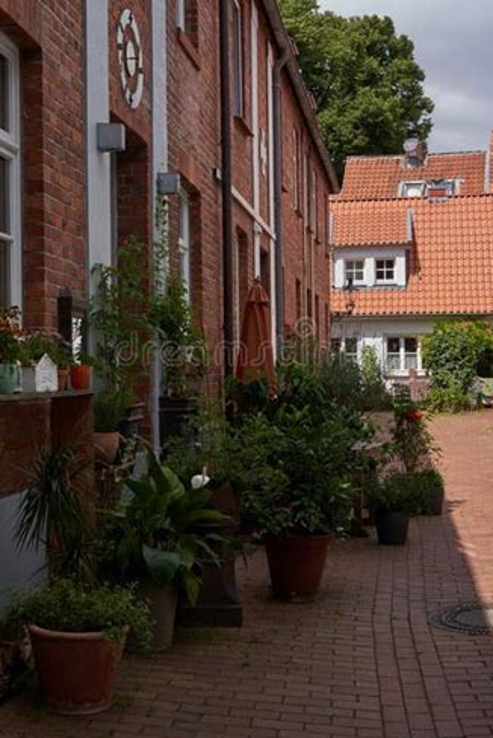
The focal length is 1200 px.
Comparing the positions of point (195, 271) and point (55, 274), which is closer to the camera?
point (55, 274)

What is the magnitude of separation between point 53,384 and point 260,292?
6593 mm

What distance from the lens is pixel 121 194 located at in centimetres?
993

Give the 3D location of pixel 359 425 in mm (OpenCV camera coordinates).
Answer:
(940, 473, 10027)

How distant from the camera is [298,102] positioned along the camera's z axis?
72.3 feet

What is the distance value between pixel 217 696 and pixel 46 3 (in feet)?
13.9

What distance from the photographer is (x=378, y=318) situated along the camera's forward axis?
3921 cm

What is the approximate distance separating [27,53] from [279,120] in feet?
39.5

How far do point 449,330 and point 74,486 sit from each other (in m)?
29.6

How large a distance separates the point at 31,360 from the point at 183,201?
6003 mm

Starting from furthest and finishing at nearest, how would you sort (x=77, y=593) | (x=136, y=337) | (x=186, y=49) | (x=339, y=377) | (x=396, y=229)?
(x=396, y=229), (x=339, y=377), (x=186, y=49), (x=136, y=337), (x=77, y=593)

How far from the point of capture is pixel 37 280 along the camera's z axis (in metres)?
7.27

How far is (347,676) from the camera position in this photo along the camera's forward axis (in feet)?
21.3

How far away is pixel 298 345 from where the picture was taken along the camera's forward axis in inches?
658

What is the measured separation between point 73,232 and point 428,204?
35871 mm

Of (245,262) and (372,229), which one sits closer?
(245,262)

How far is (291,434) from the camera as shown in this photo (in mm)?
8598

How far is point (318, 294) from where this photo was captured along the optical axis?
26652mm

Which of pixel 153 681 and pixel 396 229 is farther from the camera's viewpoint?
pixel 396 229

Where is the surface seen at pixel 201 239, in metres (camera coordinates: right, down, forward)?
(-0.46, -1.33, 12.33)

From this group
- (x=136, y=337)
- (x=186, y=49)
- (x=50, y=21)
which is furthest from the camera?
(x=186, y=49)

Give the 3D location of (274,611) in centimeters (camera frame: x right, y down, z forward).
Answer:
(19, 161, 802)

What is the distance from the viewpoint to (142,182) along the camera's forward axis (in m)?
9.95
